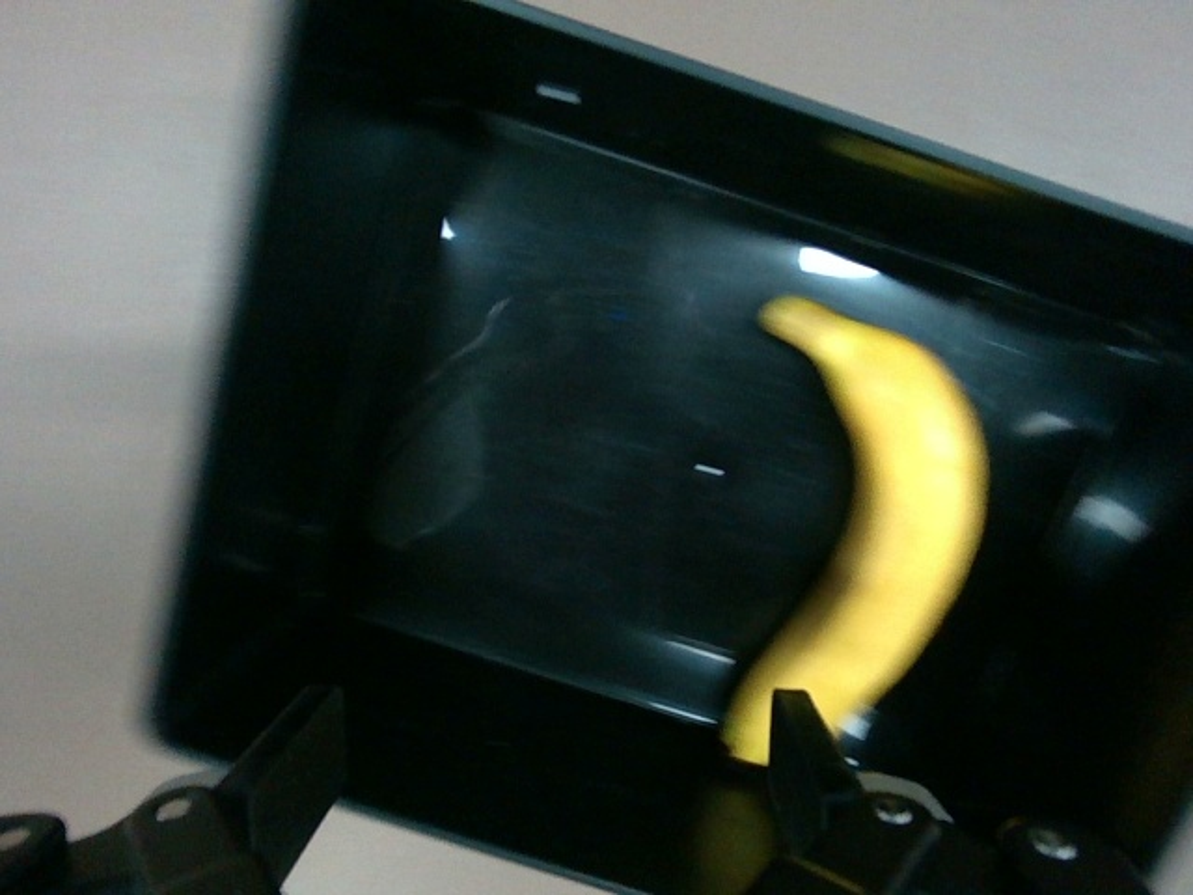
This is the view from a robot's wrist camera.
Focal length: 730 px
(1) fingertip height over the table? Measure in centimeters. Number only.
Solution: 15.0
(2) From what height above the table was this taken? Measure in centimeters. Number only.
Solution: 29.6
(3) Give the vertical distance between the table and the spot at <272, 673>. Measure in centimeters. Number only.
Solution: 5.8
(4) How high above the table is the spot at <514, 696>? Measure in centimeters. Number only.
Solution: 2.2
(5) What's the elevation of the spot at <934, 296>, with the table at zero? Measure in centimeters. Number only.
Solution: 0.0
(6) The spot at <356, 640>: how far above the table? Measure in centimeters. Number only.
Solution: 1.9
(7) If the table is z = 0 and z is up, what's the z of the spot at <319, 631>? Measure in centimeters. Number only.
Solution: 2.2
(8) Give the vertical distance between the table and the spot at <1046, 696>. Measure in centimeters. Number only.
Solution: 2.6
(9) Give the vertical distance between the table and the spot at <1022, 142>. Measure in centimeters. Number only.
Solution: 0.0
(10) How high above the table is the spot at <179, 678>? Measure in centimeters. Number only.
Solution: 9.6
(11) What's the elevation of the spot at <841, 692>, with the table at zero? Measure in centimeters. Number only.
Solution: 4.4
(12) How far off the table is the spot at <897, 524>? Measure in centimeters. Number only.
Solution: 3.7
